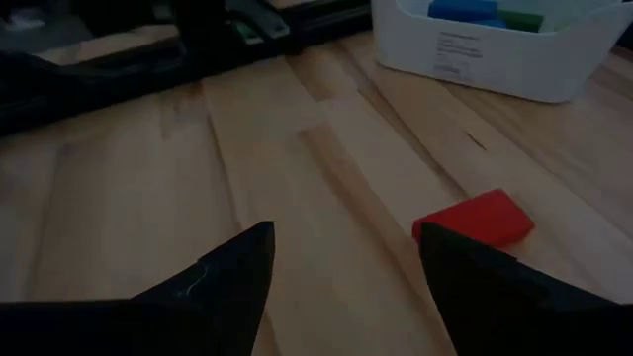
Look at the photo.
For alignment with the red block at (x=487, y=218), would you move the gripper left or right? -> Measured against the claw, the red block at (x=487, y=218) lies right.
how far forward must the claw go to be level with the red block at (x=487, y=218)
(in m) -> The approach depth from the fingertips to the red block at (x=487, y=218) is about 0.067 metres.
